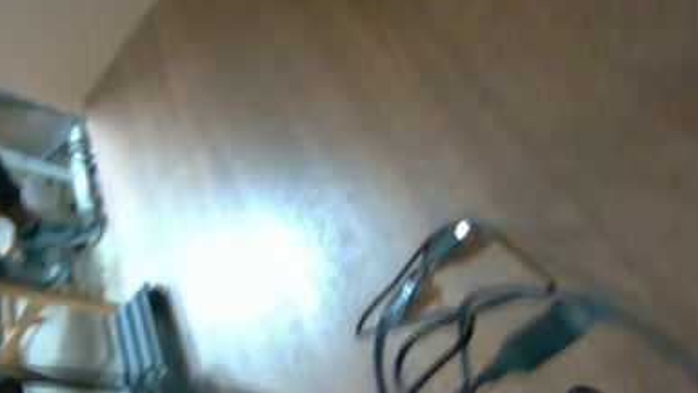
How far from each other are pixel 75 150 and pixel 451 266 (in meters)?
2.522

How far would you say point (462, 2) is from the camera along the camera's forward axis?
43.8cm

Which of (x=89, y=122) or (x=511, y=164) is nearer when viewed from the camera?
(x=511, y=164)

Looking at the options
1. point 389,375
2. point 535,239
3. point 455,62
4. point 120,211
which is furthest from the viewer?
point 120,211

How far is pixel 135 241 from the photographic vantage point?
631mm

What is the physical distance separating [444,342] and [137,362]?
30.9 cm

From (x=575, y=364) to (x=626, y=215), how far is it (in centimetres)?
8.6

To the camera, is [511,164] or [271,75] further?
[271,75]

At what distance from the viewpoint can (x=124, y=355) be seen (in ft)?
1.816

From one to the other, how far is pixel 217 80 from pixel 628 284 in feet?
1.426

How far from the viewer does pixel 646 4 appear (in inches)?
14.06

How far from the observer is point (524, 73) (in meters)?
0.394

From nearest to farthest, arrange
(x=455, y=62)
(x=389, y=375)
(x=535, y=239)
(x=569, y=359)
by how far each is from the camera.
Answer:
(x=569, y=359)
(x=535, y=239)
(x=389, y=375)
(x=455, y=62)

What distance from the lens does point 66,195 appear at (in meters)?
2.469

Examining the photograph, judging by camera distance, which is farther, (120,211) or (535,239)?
(120,211)

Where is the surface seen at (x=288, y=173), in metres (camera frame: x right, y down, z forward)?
(-0.053, -0.020, 0.506)

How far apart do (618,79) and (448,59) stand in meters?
0.120

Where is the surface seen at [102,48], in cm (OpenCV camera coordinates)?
(-32.6, -19.6, 75.3)

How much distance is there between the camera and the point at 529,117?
1.262ft

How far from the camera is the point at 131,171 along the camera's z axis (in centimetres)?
66.9

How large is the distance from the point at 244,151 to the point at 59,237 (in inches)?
68.59

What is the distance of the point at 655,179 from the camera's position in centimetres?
33.1

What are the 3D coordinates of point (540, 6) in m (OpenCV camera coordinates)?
(0.125, -0.125, 0.399)
